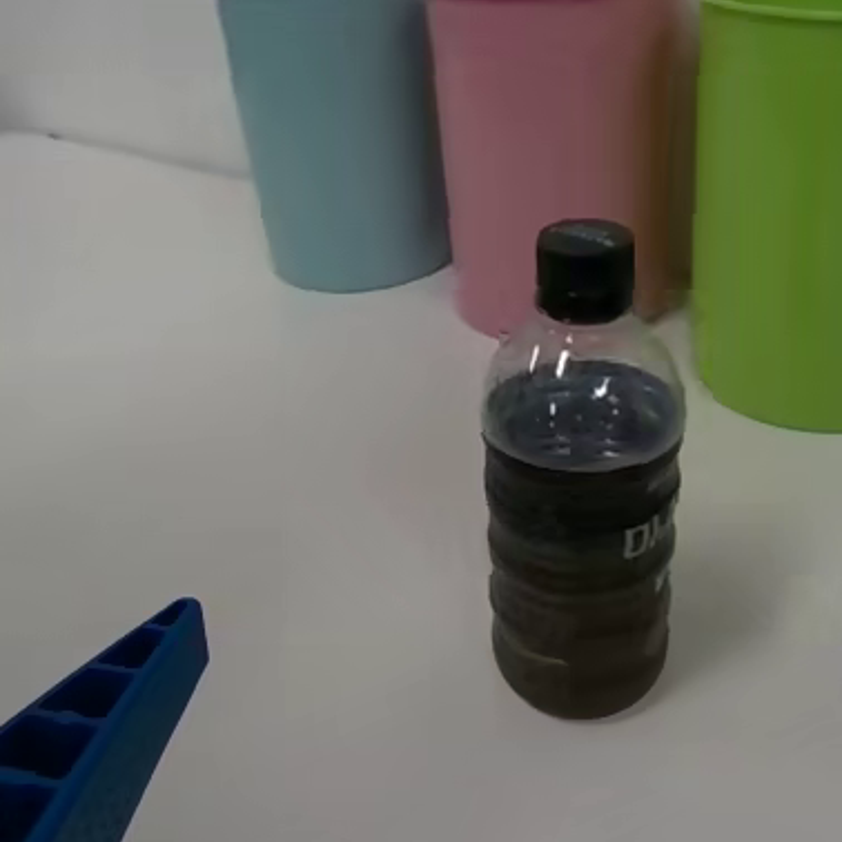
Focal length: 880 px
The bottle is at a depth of 271 millimetres.
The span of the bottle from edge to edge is 64 millimetres.
